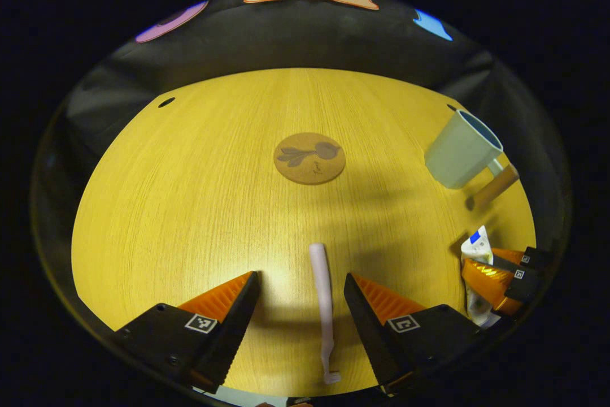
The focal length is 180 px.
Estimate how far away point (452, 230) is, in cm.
15.6
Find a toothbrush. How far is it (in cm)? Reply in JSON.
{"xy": [318, 259], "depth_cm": 14.5}
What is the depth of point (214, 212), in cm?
17.2
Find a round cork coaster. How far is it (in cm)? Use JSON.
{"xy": [308, 157], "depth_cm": 19.9}
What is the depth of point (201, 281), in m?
0.138
